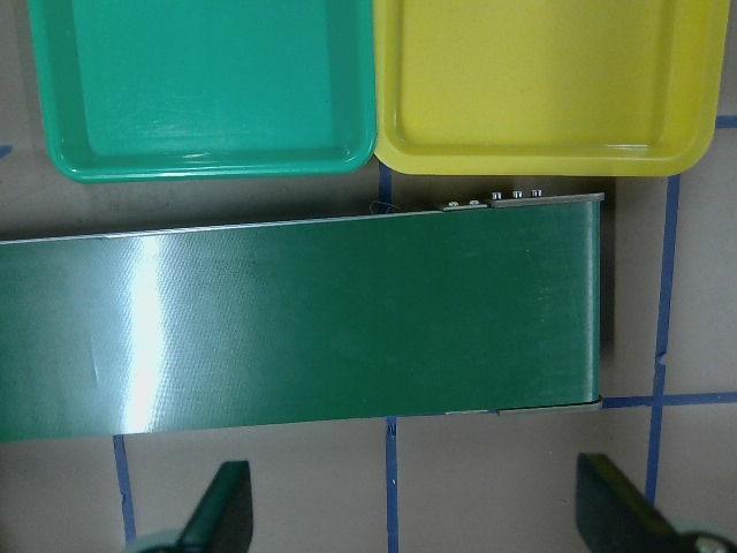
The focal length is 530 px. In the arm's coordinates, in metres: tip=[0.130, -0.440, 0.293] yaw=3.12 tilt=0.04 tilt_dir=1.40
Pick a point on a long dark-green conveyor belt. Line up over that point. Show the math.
Long dark-green conveyor belt: pixel (433, 311)
Where the gripper would land: (390, 315)
Gap right in the picture: about 0.031 m
Gap up in the picture: about 0.002 m
Picture right, in the arm's axes = (cos(yaw), sin(yaw)) = (cos(3.12), sin(3.12)) = (-1.000, 0.022)
Picture up, in the arm's axes = (-sin(yaw), cos(yaw)) = (-0.022, -1.000)
Move = gap right * picture right + gap up * picture up = 0.031 * (-1.000, 0.022) + 0.002 * (-0.022, -1.000) = (-0.031, -0.001) m
Target = tip + move = (0.130, -0.440) + (-0.031, -0.001) = (0.099, -0.441) m
Length of the move = sqrt((-0.031)^2 + (-0.001)^2) = 0.031 m
Already lined up (within 0.02 m)? 0.031 >= 0.02, so no
